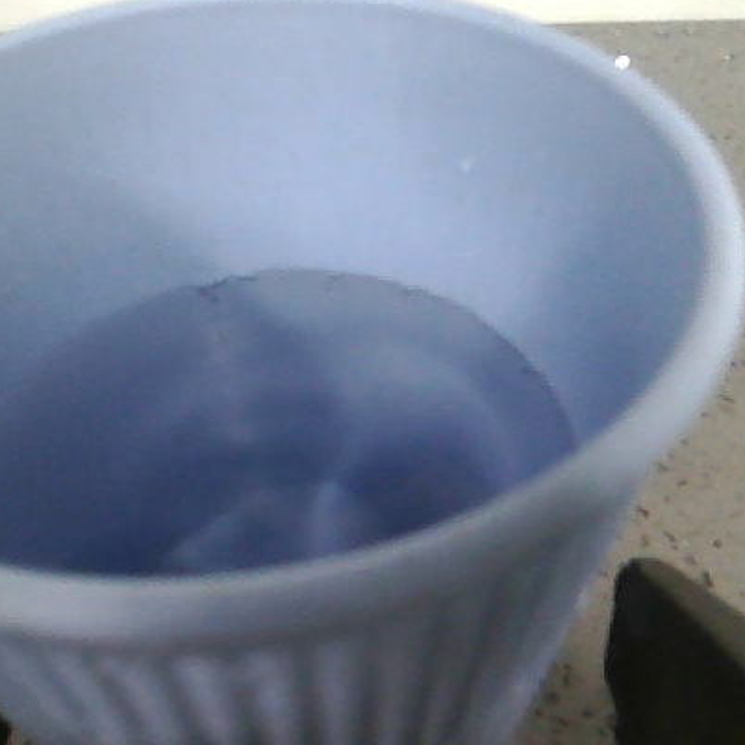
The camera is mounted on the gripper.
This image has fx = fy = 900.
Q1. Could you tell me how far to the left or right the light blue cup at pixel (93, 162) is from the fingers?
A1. Something like 2.6 centimetres left.

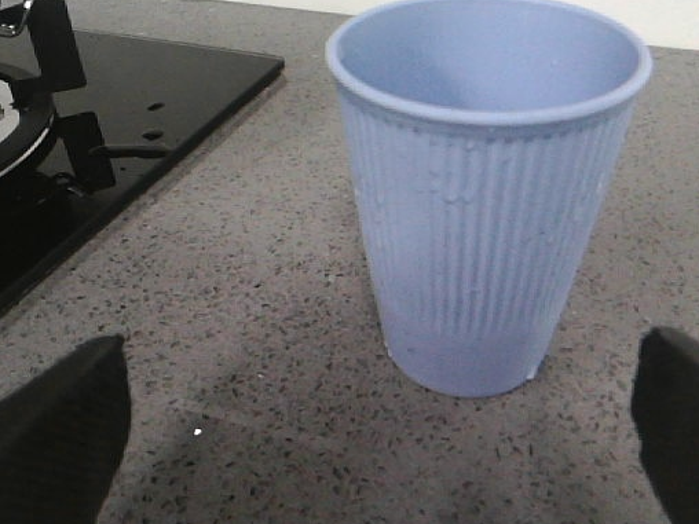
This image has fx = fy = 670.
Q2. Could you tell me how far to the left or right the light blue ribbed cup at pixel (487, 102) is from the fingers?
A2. Something like 3.4 centimetres right.

